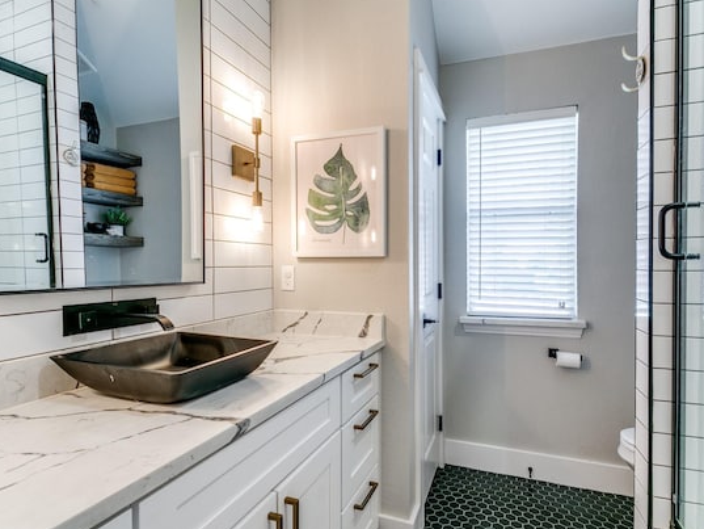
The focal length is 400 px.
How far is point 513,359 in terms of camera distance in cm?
238

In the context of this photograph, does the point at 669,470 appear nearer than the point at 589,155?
Yes

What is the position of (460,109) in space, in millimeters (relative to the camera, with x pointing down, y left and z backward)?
(-957, -678, -2490)

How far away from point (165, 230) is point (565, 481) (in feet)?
8.09

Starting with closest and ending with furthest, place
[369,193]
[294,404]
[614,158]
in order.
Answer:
1. [294,404]
2. [369,193]
3. [614,158]

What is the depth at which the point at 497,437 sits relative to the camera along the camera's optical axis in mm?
2422

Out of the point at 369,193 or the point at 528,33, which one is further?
the point at 528,33

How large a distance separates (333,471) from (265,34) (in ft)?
6.30

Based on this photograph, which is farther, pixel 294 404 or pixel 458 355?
pixel 458 355

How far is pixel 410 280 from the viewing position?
1769 millimetres

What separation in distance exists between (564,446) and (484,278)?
1.08m

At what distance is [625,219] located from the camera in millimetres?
2147

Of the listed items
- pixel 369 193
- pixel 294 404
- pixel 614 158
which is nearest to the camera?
pixel 294 404

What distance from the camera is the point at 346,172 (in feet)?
6.02

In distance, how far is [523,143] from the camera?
7.77 feet

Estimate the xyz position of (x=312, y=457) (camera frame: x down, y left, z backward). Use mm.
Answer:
(575, 115, -1201)

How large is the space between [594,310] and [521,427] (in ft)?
2.68

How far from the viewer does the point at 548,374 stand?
231 centimetres

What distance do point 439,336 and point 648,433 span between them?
4.17 ft

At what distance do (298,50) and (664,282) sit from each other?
1.80 m

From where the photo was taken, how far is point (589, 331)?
87.5 inches

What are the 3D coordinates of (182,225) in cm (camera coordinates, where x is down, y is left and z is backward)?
(-14, 61, -150)

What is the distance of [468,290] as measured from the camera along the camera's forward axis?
2.48m
